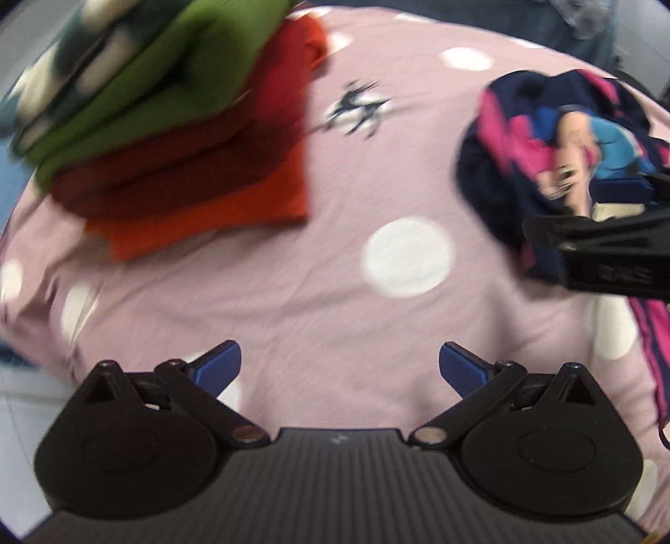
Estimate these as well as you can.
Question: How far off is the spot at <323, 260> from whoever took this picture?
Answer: ~0.24 m

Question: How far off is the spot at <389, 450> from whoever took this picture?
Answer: ~0.06 m

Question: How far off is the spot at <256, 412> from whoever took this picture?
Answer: ~0.20 m

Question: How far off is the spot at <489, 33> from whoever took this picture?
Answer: ~0.35 m

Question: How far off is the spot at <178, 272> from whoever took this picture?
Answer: ~0.24 m

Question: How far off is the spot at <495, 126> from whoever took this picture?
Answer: ~0.22 m

